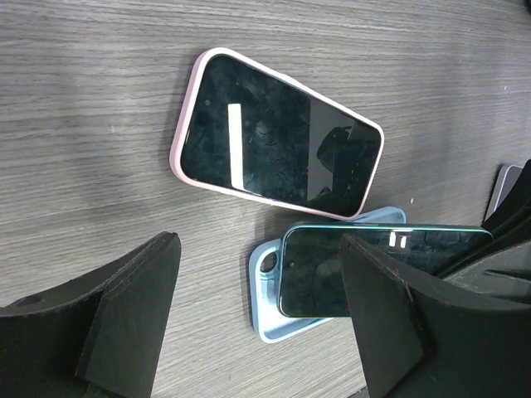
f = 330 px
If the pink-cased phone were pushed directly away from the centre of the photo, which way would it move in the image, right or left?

left

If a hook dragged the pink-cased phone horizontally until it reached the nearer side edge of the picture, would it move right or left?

left

